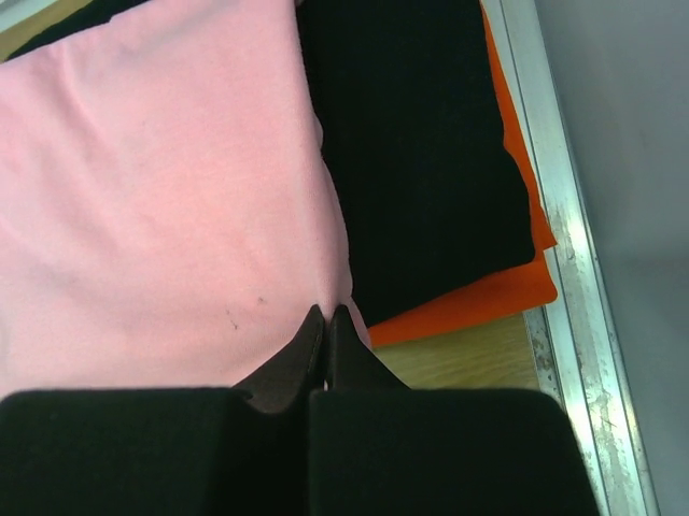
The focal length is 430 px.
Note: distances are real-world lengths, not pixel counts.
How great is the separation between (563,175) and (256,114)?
0.15 meters

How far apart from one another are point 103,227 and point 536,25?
0.796 feet

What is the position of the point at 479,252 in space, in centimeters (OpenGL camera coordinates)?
(5.7, 0.4, -18.2)

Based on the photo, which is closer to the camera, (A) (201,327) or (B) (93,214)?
(A) (201,327)

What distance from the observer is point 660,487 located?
180mm

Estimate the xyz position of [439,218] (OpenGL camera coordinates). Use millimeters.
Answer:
(40, 18, -184)

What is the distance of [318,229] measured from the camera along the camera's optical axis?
16.6 cm

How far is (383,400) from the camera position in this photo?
0.111 feet

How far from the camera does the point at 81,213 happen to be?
0.21 m

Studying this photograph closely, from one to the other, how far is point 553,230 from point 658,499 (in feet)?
0.42

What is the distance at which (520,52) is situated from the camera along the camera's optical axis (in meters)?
0.22

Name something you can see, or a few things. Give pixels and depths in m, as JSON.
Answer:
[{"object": "metal rail", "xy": [560, 215], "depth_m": 0.215}, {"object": "pink t-shirt", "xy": [162, 194], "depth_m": 0.199}]

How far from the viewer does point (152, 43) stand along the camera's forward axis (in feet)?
0.69

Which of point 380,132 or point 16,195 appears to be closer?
point 380,132

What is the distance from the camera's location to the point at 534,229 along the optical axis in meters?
0.18

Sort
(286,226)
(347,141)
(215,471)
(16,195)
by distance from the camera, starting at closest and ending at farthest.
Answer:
(215,471)
(286,226)
(347,141)
(16,195)

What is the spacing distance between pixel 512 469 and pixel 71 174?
248mm

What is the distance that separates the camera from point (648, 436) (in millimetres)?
184
